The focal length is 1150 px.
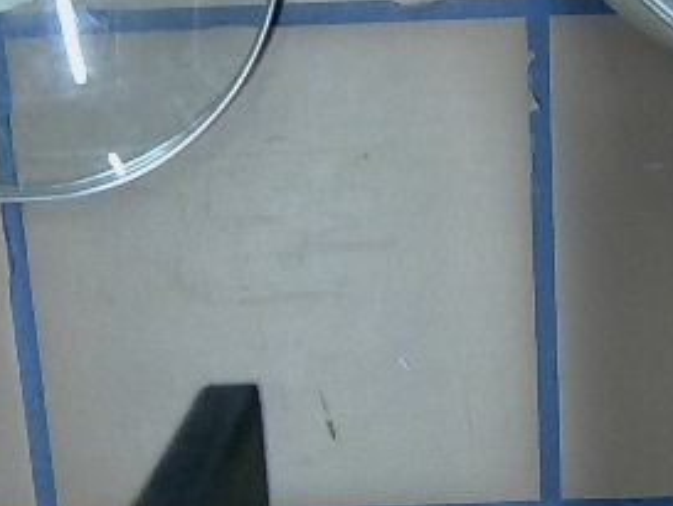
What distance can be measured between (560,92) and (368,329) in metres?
0.141

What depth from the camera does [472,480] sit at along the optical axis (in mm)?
555

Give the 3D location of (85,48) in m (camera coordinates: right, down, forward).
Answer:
(-0.109, -0.090, 0.522)

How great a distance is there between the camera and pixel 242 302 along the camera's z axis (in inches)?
21.51

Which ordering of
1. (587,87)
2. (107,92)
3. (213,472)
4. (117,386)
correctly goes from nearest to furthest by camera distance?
(213,472) < (587,87) < (107,92) < (117,386)

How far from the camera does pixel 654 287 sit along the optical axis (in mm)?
515

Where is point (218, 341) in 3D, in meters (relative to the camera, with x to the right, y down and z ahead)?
(-0.053, 0.040, 0.554)

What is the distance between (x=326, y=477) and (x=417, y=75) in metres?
0.197

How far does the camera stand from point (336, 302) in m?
0.540

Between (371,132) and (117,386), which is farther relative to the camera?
(117,386)

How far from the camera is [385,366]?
545 millimetres

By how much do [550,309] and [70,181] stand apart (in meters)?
0.223

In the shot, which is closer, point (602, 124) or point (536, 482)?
point (602, 124)

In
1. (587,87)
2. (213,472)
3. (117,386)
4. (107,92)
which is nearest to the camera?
(213,472)

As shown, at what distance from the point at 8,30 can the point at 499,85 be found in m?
0.215

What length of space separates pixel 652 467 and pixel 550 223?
0.421 feet

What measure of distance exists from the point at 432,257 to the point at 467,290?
0.022 m

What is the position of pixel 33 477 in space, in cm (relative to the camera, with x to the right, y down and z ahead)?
(-14.0, 10.4, 58.8)

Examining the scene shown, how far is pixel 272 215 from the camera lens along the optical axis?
0.532 metres

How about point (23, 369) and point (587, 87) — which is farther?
point (23, 369)

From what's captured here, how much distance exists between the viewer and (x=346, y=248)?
0.531 metres

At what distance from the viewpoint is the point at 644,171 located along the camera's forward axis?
50.0 centimetres

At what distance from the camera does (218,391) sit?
147mm
